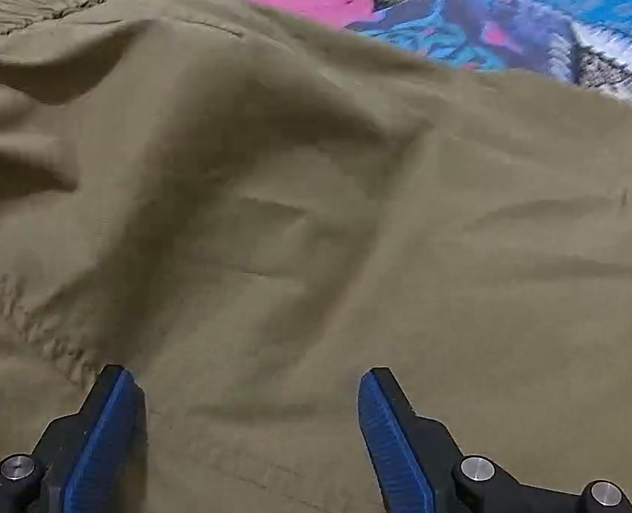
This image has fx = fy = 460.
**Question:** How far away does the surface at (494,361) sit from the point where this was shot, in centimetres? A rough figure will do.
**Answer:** The surface at (494,361) sits 13 cm from the camera.

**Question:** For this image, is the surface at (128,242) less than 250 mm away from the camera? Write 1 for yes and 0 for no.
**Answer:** 1

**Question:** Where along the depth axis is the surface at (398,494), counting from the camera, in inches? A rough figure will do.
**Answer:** The range from the camera to the surface at (398,494) is 3 in.

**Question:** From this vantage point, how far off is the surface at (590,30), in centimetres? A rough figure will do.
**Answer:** Along the camera's viewing axis, the surface at (590,30) is 32 cm out.

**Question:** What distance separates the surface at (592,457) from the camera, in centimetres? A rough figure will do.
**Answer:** The surface at (592,457) is at a depth of 11 cm.

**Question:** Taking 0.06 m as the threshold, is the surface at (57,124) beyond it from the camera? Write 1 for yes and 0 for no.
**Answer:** 1

